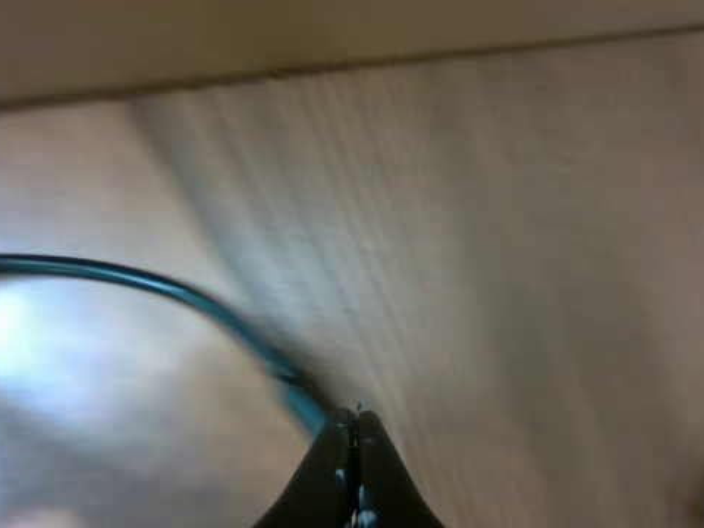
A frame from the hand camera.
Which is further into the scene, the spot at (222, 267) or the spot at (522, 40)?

Probably the spot at (522, 40).

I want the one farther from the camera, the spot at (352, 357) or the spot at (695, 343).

The spot at (695, 343) is farther.

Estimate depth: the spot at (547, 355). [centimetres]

I'd say 16.4 cm.

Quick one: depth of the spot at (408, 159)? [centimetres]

It's about 16.7 cm away.

